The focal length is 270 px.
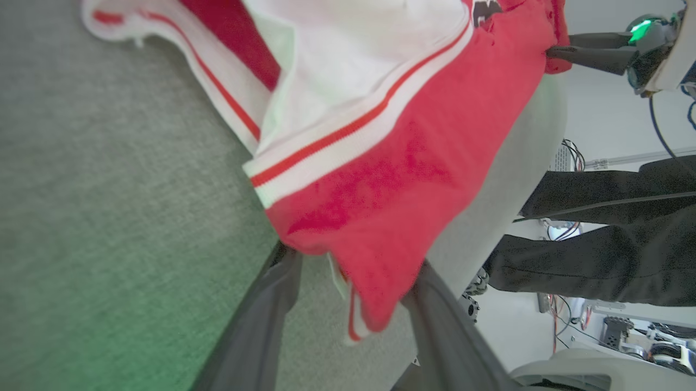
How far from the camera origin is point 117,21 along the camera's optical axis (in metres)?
0.080

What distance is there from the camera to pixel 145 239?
85 mm

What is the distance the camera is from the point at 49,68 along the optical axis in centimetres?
7.1

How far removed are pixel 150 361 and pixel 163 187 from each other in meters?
0.059

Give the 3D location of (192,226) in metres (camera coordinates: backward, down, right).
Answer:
(-0.092, 0.014, -0.053)

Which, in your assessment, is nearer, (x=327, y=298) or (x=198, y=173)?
(x=198, y=173)

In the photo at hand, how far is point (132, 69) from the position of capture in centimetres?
8.2

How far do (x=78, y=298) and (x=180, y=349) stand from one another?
3.6cm

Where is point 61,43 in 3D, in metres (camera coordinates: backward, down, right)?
(-0.073, -0.041, -0.082)

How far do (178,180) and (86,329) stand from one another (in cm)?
5.2

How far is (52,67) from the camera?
7.2cm

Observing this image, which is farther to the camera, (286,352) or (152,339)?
(286,352)

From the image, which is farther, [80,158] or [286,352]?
[286,352]

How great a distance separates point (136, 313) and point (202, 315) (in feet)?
0.066

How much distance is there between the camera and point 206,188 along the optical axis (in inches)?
3.71

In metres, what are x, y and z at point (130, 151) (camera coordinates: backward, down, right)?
(-0.082, -0.011, -0.067)

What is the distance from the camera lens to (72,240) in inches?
2.94

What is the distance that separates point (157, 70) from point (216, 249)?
0.063 metres

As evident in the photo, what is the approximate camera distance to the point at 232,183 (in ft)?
0.326

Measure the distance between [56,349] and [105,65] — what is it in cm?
8.6

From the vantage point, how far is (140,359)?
3.36 inches
